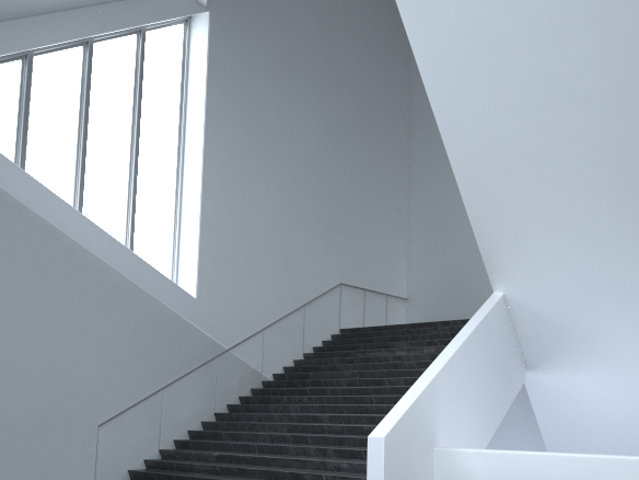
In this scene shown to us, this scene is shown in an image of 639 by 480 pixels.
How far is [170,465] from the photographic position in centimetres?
1695

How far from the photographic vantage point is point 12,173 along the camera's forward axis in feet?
51.6

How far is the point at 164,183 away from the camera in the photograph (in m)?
19.5

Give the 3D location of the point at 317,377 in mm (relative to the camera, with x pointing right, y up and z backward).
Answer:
(-30, -2813, -19864)

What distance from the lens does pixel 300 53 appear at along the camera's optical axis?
22793mm

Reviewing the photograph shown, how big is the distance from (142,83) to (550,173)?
879 centimetres

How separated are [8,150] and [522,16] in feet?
29.3

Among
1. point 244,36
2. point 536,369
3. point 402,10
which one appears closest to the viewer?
point 402,10

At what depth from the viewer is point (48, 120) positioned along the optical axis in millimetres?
17226

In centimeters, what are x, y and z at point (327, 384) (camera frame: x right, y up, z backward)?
(16, -283, -1904)

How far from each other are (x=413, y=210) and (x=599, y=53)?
598 inches

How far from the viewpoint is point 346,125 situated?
24.3 metres

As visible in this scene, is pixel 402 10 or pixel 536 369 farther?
pixel 536 369

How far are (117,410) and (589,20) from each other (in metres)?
10.5

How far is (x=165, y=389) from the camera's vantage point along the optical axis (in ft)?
59.7

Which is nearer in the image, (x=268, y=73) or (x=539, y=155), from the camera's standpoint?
(x=539, y=155)

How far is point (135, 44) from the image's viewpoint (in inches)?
753

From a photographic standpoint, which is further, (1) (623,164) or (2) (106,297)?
(2) (106,297)

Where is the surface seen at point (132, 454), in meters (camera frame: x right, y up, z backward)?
(-3.28, -3.78, -17.37)

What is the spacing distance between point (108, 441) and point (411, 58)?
48.9ft

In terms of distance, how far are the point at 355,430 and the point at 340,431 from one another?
0.36 m

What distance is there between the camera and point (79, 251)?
54.9 feet

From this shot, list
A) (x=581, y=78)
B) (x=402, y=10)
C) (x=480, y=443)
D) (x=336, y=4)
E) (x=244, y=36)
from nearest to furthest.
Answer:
1. (x=581, y=78)
2. (x=402, y=10)
3. (x=480, y=443)
4. (x=244, y=36)
5. (x=336, y=4)
